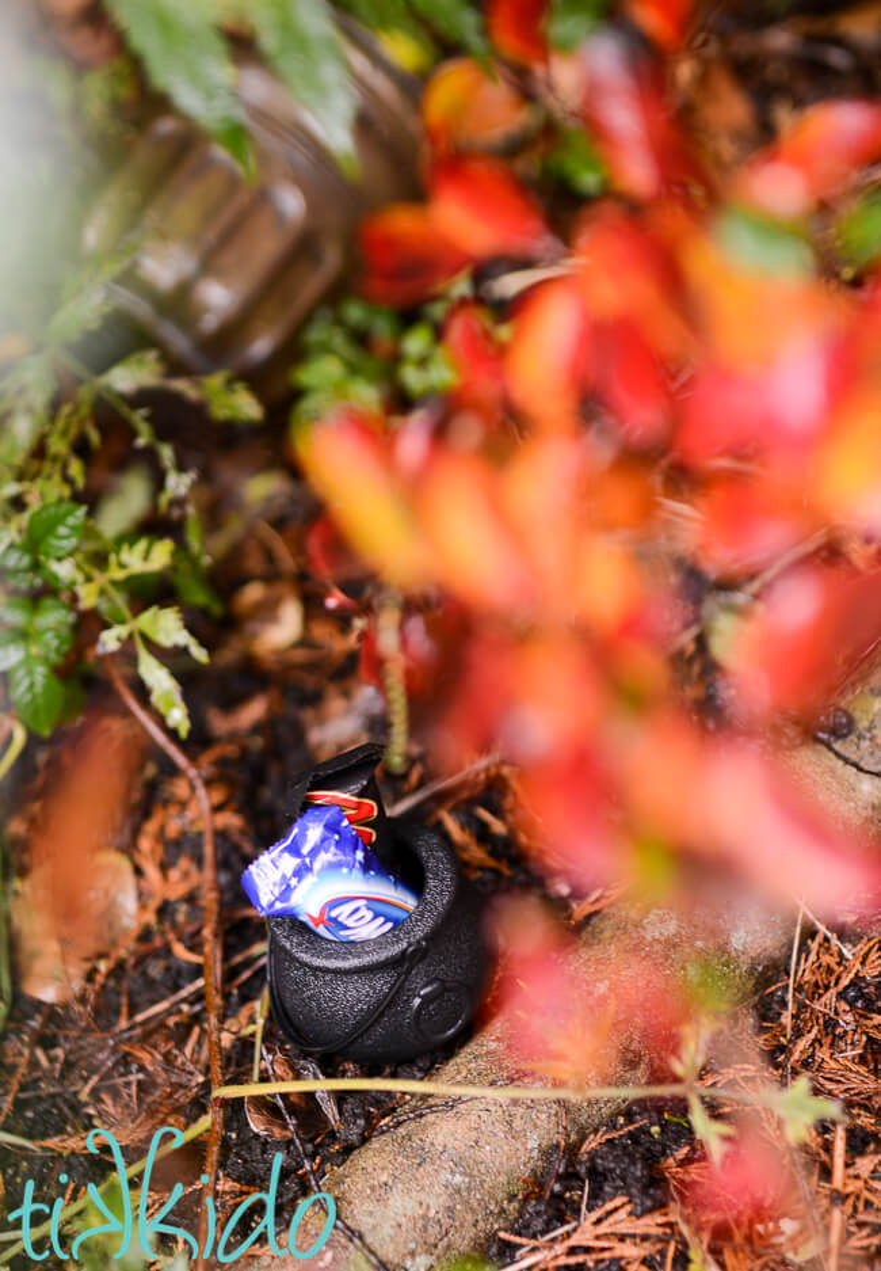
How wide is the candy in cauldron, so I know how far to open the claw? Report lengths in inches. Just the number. 2.0
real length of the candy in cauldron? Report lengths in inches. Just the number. 2.9
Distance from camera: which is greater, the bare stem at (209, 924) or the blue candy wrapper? bare stem
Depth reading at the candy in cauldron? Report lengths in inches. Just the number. 11.2
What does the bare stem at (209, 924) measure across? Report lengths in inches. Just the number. 0.1
